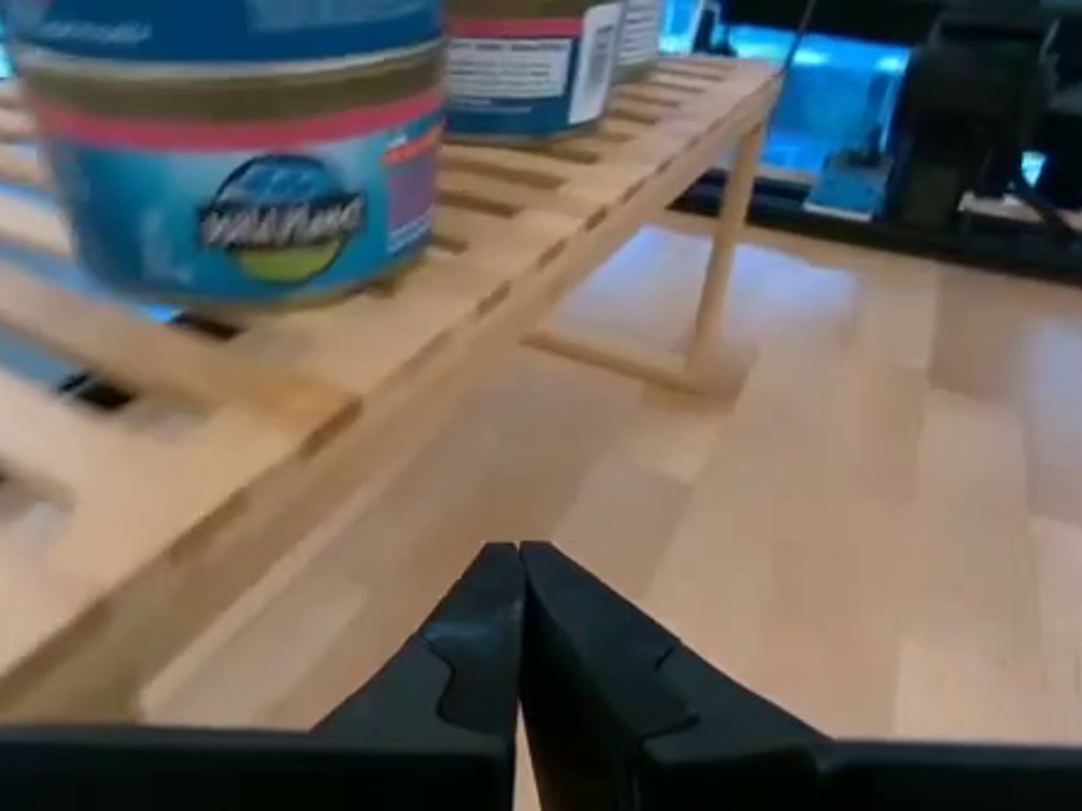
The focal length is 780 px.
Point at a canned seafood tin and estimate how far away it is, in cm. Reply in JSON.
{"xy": [247, 172], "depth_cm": 12.9}
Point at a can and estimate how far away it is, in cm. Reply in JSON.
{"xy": [532, 47], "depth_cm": 22.3}
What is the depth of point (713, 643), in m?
0.30
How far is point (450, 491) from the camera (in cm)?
36.6
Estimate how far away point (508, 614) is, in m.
0.08
